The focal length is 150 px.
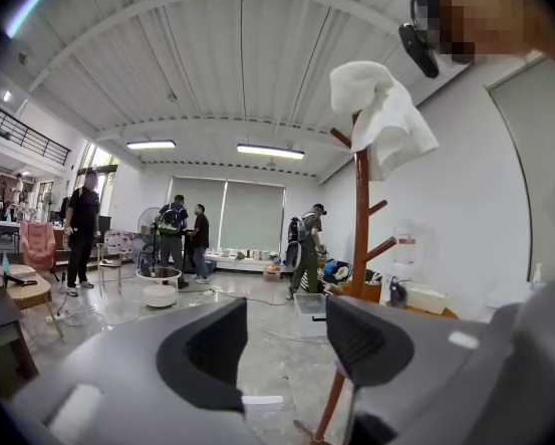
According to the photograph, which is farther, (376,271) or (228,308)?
(376,271)

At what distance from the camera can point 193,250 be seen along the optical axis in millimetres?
2859

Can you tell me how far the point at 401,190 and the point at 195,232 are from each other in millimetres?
3455

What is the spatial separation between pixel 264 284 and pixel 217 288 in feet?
3.200

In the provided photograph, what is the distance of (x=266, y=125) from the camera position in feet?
7.357

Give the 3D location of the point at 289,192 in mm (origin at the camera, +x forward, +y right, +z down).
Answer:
(4267, 341, -866)

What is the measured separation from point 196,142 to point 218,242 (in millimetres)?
2578

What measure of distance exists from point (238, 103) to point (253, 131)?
0.493m

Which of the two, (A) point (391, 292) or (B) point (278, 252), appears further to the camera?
(B) point (278, 252)

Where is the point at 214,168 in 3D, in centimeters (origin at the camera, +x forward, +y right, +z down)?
(404.3, -180.8, -154.2)

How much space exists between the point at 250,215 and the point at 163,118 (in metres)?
2.989

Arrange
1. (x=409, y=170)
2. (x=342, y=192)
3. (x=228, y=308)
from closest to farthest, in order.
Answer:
(x=228, y=308) → (x=409, y=170) → (x=342, y=192)

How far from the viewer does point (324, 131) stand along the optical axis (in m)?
2.290

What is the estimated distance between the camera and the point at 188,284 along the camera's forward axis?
8.006 ft

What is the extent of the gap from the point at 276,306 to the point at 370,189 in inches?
94.63

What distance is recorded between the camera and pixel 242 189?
164.47 inches

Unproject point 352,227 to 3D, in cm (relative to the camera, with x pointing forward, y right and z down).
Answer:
(266.4, 142.6, 9.3)

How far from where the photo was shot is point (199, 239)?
9.122 feet

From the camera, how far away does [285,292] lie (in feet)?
8.678

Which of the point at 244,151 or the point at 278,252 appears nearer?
the point at 244,151

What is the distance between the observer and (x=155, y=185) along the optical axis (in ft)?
12.379

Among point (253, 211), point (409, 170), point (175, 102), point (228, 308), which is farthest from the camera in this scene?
point (253, 211)

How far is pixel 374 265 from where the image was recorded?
193.5 cm
